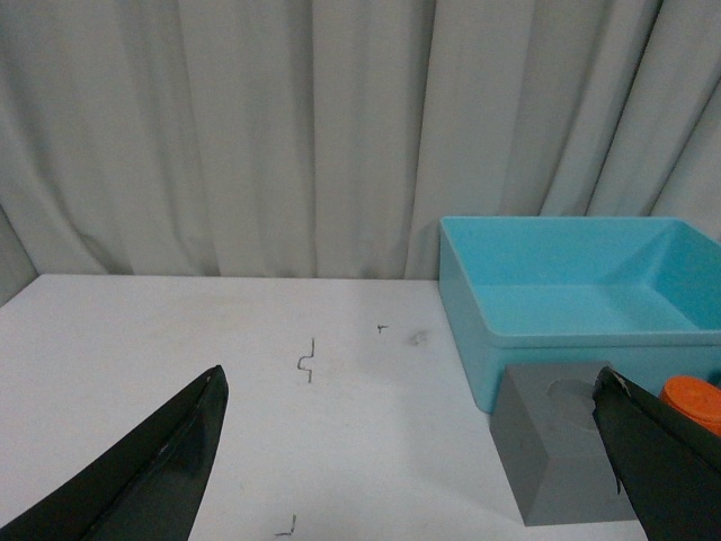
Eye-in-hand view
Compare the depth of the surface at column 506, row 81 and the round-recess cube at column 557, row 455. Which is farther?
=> surface at column 506, row 81
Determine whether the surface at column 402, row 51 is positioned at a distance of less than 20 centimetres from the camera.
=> No.
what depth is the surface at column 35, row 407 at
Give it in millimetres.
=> 430
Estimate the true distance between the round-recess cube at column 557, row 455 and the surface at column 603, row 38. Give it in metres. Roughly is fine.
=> 0.41
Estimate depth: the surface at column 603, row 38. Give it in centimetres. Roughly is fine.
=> 45
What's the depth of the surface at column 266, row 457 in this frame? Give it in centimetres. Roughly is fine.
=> 38
